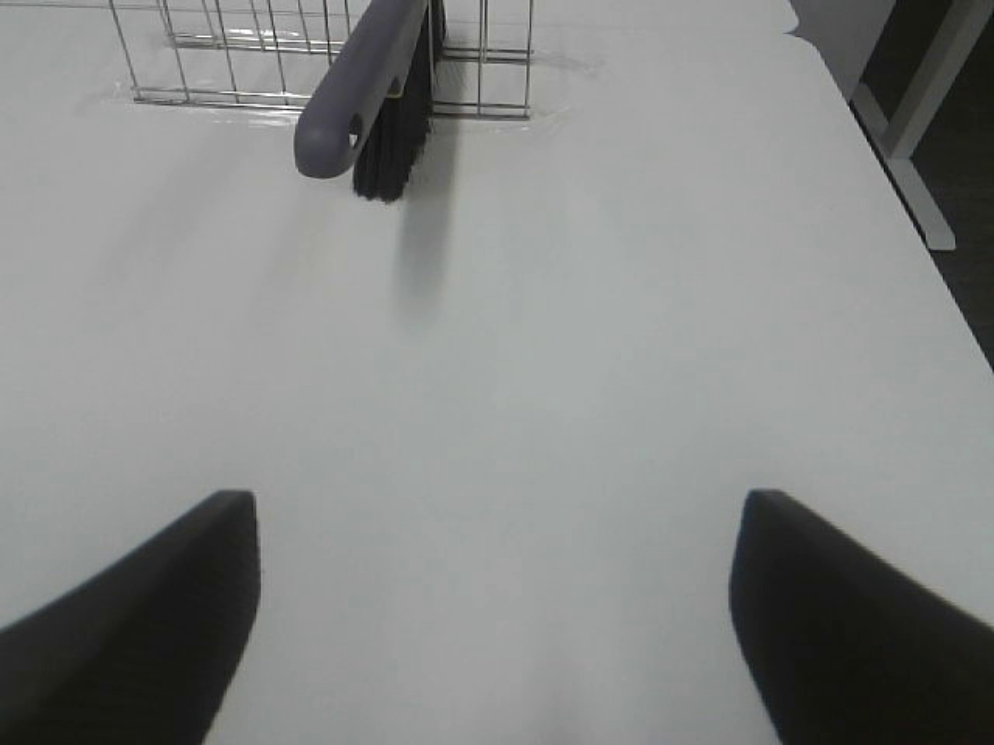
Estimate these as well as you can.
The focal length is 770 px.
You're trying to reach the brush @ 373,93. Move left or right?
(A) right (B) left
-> B
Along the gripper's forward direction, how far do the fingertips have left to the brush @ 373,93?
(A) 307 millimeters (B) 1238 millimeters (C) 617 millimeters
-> A
